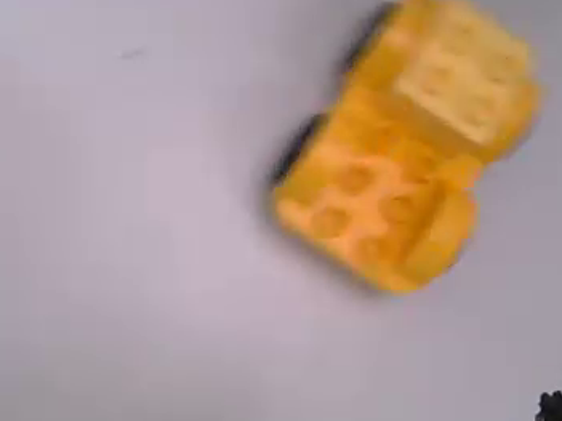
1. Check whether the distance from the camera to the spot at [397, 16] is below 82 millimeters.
no
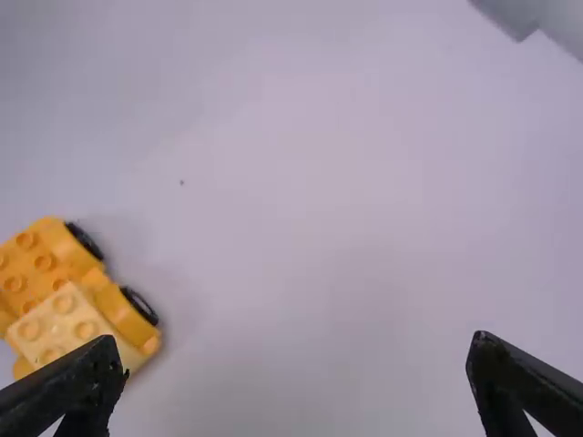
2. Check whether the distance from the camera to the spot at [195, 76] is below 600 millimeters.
yes
